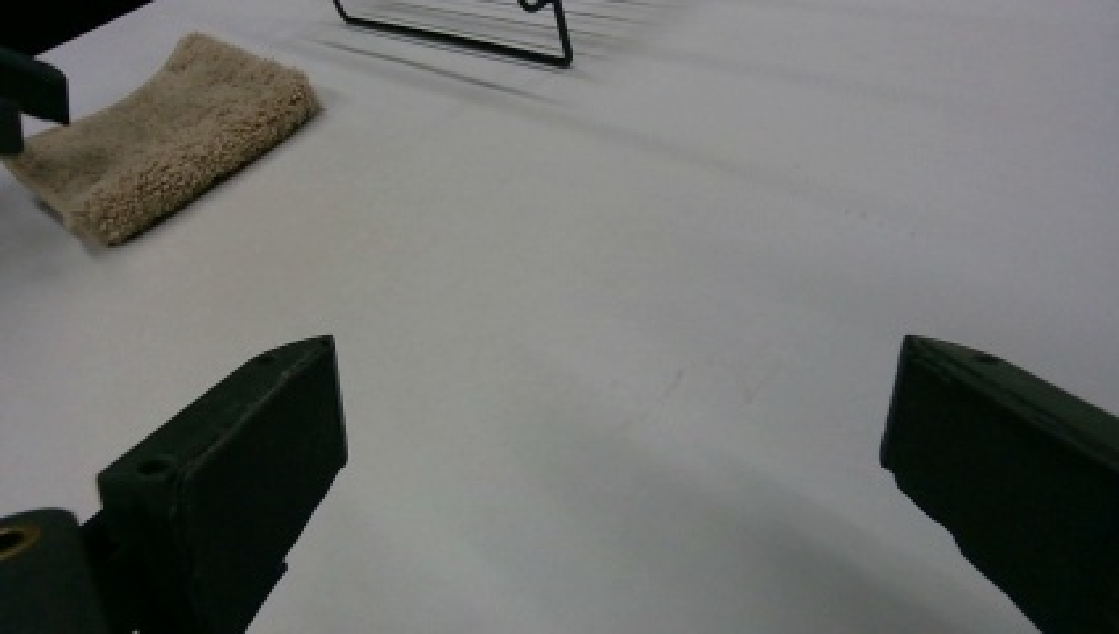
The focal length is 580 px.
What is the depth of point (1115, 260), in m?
0.149
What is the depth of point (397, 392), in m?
0.170
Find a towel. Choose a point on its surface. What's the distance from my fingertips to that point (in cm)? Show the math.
Where the fingertips would meet: at (603, 350), depth ≈ 11.2 cm
Towel: at (117, 167), depth ≈ 27.3 cm
Forward = object depth - fingertip depth = 27.3 - 11.2 = 16.1 cm
Right of the fingertips ≈ -22.0 cm
Down from the fingertips ≈ -7.8 cm
Straight-line distance = √(forward² + right² + down²) = √(16.1² + (-22.0)² + (-7.8)²) = 28.4 cm
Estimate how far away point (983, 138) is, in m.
0.188
